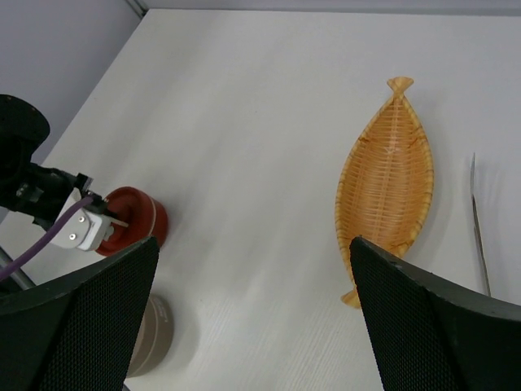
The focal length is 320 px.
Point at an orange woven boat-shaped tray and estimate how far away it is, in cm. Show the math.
Position in the image: (384, 193)
Edges: (343, 168), (431, 198)
Apparent span = sqrt((431 - 343)^2 + (198 - 168)^2) = 93 px
True span: about 10.8 cm
Depth = focal length * true span / apparent span = 320 * 10.8 / 93 = 37.2 cm
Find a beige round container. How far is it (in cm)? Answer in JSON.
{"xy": [156, 330], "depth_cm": 42.0}
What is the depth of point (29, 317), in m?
0.067
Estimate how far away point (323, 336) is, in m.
0.373
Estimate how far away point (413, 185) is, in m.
0.383
